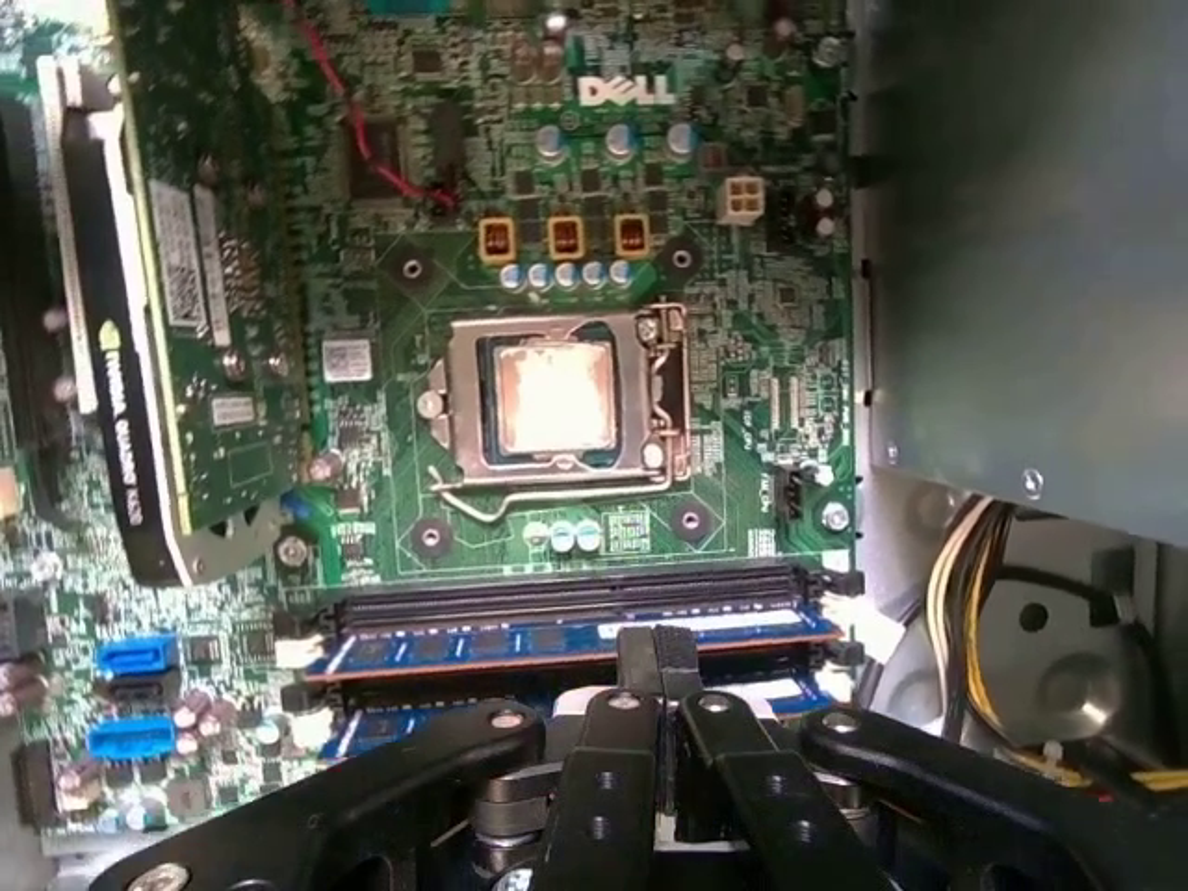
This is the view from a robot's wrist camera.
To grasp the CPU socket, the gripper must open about 4.7 centimeters.
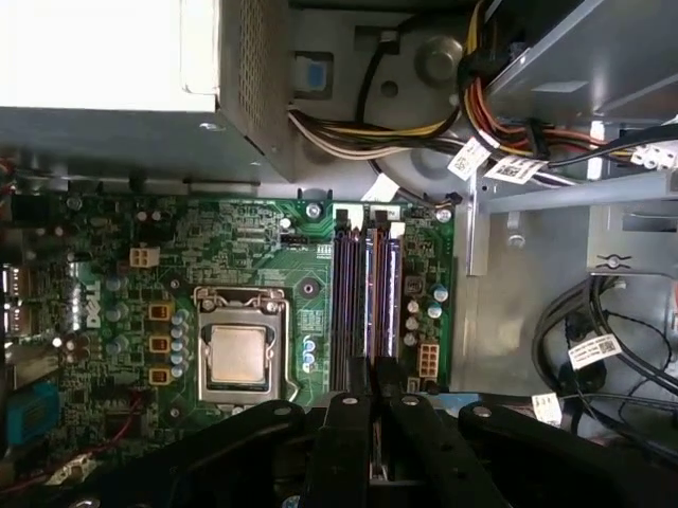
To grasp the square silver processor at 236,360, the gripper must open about 3.2 centimeters.
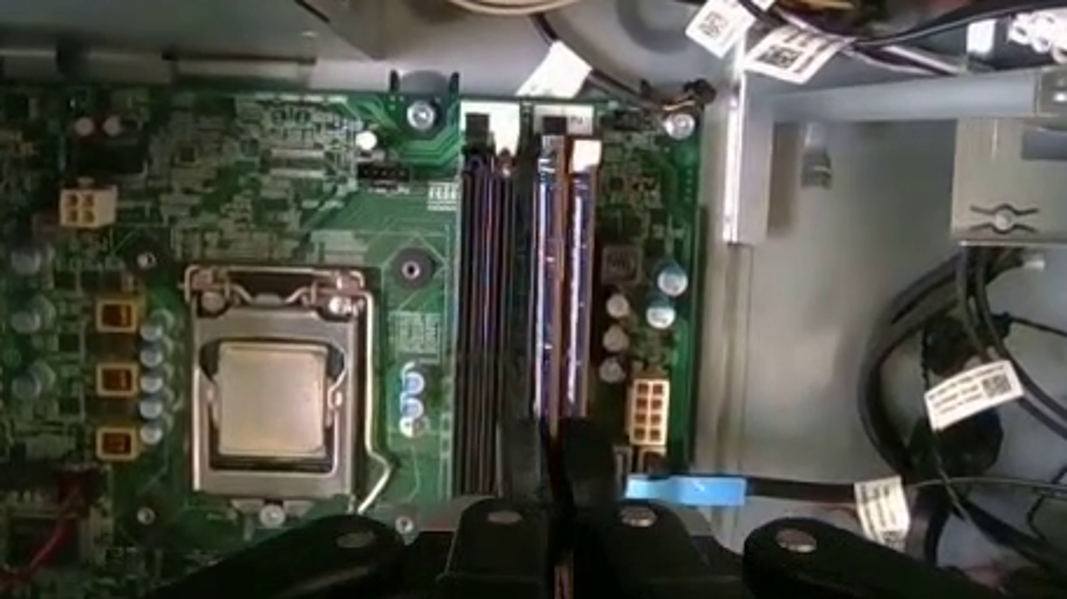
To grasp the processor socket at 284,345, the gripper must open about 4.8 centimeters.
